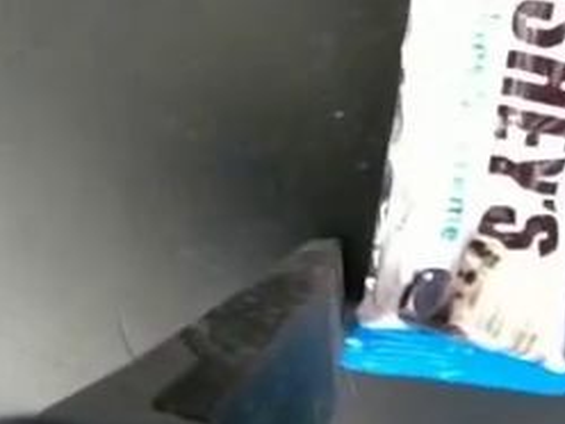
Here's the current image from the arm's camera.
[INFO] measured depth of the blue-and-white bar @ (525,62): 89mm.
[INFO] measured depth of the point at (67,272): 117mm.
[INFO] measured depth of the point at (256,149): 105mm.
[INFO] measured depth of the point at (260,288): 86mm.
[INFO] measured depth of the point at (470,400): 109mm.
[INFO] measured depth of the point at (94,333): 119mm.
